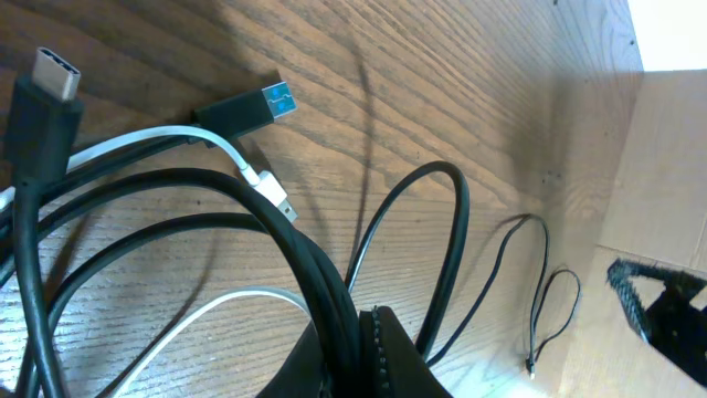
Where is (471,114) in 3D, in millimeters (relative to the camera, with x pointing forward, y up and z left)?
(279, 66, -90)

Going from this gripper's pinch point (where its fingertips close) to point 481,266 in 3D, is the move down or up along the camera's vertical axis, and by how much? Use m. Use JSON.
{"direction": "down", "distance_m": 0.034}

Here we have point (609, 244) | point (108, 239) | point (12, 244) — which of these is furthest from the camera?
point (609, 244)

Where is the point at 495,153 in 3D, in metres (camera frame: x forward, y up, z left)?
(0.326, 0.042, -0.127)

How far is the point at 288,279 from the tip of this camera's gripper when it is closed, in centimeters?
9.2

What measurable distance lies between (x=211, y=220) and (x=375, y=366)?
89 mm

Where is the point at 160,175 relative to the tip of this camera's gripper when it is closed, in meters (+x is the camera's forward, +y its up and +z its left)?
(0.019, 0.041, 0.062)

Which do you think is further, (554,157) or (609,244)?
(609,244)

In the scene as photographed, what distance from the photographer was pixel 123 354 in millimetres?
131

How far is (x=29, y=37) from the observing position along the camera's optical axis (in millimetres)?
96

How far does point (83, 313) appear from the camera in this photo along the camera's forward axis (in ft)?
0.39

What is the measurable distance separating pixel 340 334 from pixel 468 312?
0.32m

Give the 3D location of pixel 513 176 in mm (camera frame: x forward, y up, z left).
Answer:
(367, 24, -161)

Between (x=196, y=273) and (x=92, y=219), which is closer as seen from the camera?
(x=92, y=219)

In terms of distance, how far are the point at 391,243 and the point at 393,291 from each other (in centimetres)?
3.8

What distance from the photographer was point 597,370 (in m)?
0.85

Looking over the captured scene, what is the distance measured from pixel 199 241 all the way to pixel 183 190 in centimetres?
2.2

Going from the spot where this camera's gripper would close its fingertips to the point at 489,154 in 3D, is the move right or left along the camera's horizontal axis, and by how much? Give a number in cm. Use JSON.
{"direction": "right", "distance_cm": 11.9}

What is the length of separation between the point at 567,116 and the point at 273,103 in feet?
1.46

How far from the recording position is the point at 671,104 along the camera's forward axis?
76.2 centimetres

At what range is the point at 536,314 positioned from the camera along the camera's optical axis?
0.56 metres

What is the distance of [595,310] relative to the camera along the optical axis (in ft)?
2.81

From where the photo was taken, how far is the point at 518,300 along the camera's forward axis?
47.8cm

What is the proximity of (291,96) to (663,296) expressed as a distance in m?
0.34

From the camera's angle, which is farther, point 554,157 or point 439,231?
point 554,157

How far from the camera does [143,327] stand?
0.13 metres

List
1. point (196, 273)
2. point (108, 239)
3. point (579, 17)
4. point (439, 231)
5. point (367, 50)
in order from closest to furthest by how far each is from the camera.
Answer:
1. point (108, 239)
2. point (196, 273)
3. point (367, 50)
4. point (439, 231)
5. point (579, 17)
